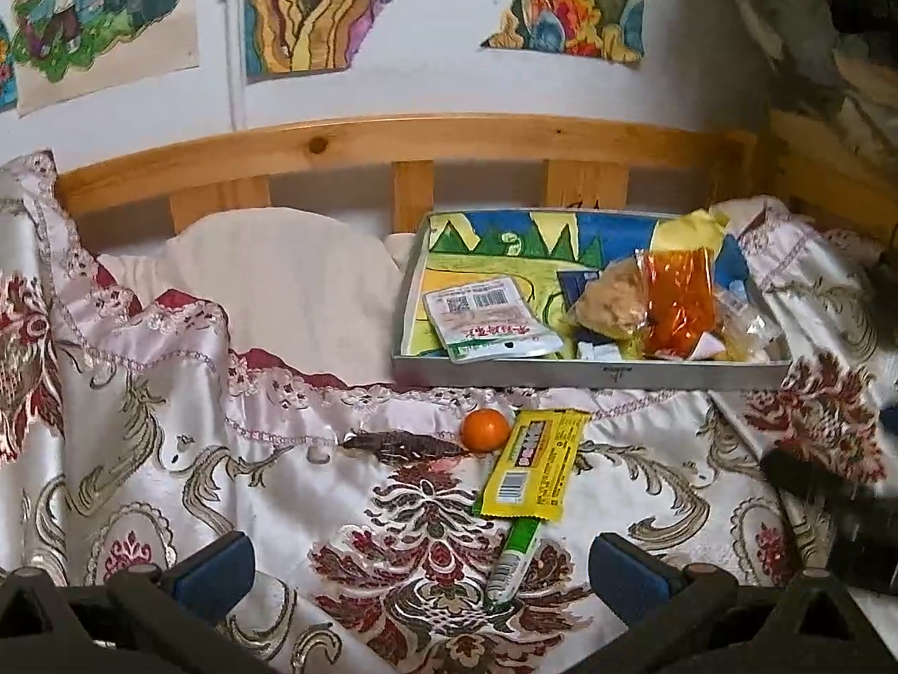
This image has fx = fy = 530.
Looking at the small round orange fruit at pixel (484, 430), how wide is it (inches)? ~1.5 inches
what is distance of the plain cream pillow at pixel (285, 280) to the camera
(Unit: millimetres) ~501 millimetres
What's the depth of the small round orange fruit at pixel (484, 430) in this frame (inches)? ~14.7 inches
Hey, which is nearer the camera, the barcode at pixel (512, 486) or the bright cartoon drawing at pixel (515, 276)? the barcode
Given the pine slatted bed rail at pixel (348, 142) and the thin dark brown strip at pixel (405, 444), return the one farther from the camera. the pine slatted bed rail
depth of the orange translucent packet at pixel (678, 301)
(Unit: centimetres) ~41.4 centimetres
